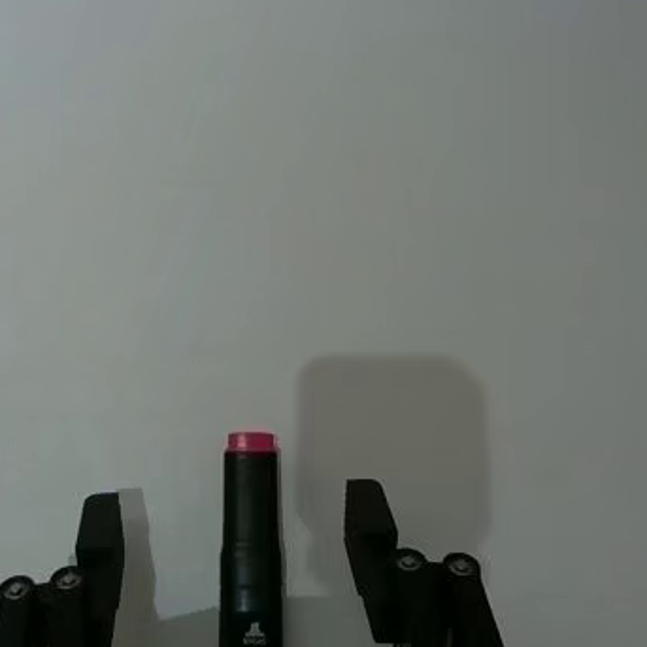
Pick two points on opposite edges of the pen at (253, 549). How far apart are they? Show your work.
Physical size ≈ 1.5 cm
Edge pixels: (221, 549), (282, 549)
Size in the image = 282 - 221 = 61 px
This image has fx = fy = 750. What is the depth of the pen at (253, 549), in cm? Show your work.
Depth = focal length · physical size / size in the image = 750 · 1.5 / 61 = 18.4 cm
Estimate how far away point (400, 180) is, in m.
0.22
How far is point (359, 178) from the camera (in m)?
0.22
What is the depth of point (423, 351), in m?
0.21
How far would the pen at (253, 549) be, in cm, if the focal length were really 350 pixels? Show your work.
Depth = focal length · physical size / size in the image = 350 · 1.5 / 61 = 8.6 cm
